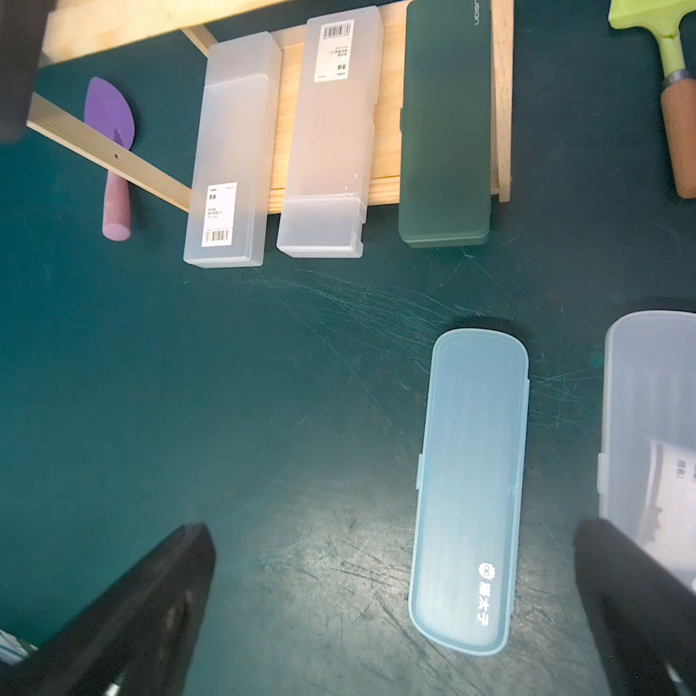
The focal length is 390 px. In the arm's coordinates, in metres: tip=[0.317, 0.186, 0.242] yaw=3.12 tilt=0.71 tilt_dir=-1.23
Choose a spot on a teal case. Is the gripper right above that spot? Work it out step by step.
Teal case: pixel (470, 488)
Where the gripper would land: (466, 458)
Error right in the image ≈ 0.002 m
Error up in the image ≈ -0.020 m
Image right, in the arm's axes = (cos(yaw), sin(yaw)) = (cos(3.12), sin(3.12)) = (-1.000, 0.022)
Image up, in the arm's axes = (-sin(yaw), cos(yaw)) = (-0.022, -1.000)
Move = error right · image right + error up · image up = 0.002 · (-1.000, 0.022) + (-0.020) · (-0.022, -1.000) = (-0.002, 0.020) m
Goal = tip + move = (0.317, 0.186) + (-0.002, 0.020) = (0.315, 0.206) m
Length of the move = √((-0.002)² + 0.020²) = 0.02010 m
Lined up (within 0.02 m)? 0.02010 ≥ 0.02, so no
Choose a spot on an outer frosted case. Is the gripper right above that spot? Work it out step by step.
Outer frosted case: pixel (229, 162)
Where the gripper would land: (466, 458)
Error right in the image ≈ -0.206 m
Error up in the image ≈ 0.243 m
Image right, in the arm's axes = (cos(yaw), sin(yaw)) = (cos(3.12), sin(3.12)) = (-1.000, 0.022)
Image up, in the arm's axes = (-sin(yaw), cos(yaw)) = (-0.022, -1.000)
Move = error right · image right + error up · image up = -0.206 · (-1.000, 0.022) + 0.243 · (-0.022, -1.000) = (0.201, -0.248) m
Goal = tip + move = (0.317, 0.186) + (0.201, -0.248) = (0.518, -0.062) m
Length of the move = √(0.201² + (-0.248)²) = 0.319 m
Lined up (within 0.02 m)? 0.319 ≥ 0.02, so no
